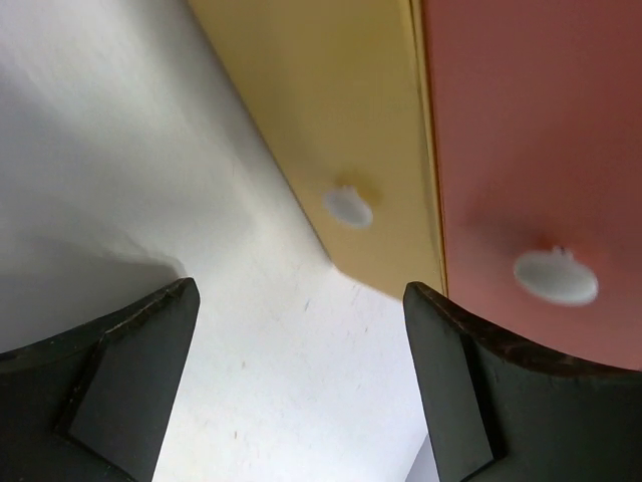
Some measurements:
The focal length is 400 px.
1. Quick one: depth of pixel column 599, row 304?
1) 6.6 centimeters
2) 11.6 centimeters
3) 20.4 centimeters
2
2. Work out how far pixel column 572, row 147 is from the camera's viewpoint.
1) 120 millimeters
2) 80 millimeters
2
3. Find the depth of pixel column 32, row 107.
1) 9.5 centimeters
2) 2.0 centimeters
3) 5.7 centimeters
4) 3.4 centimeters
1
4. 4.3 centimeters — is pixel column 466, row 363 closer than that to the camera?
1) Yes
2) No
2
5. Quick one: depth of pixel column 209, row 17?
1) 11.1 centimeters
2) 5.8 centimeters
1
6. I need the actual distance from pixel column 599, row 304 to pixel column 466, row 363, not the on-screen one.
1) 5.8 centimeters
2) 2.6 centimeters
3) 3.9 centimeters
1
